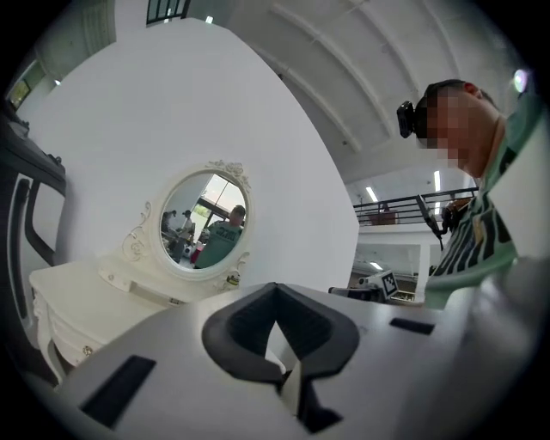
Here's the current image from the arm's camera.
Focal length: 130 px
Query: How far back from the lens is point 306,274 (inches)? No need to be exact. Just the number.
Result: 39
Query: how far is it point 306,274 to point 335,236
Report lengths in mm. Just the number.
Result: 541
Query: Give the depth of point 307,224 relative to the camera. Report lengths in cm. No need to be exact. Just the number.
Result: 104
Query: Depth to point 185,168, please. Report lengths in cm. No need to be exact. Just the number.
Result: 60
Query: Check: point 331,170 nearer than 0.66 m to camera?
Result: No.
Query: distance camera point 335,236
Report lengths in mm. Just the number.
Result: 1271
